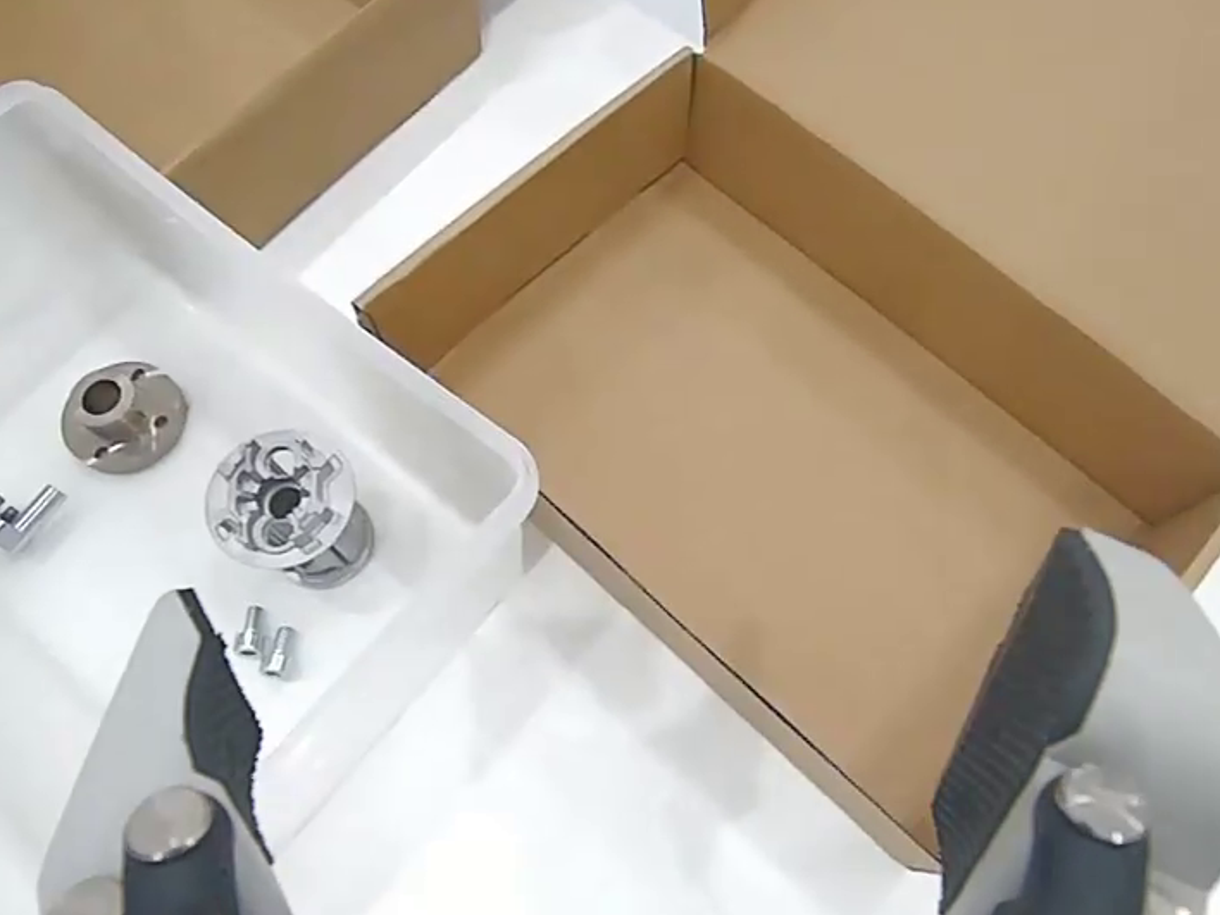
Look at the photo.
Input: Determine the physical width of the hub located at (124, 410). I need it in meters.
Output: It's about 0.054 meters across.
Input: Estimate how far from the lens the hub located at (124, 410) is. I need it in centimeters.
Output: The hub located at (124, 410) sits about 37.2 centimeters away.
